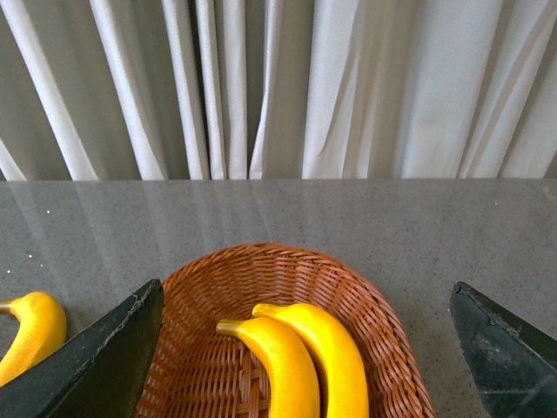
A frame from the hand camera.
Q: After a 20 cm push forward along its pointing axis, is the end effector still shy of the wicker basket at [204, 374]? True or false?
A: False.
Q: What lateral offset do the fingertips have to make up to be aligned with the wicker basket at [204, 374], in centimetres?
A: left by 7.4
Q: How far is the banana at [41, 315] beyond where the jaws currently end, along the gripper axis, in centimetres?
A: 16.5
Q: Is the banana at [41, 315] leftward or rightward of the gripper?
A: left
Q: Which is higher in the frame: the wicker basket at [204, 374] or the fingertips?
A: The fingertips.
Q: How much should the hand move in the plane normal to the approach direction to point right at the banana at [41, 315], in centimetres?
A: left by 24.2, then down by 18.7
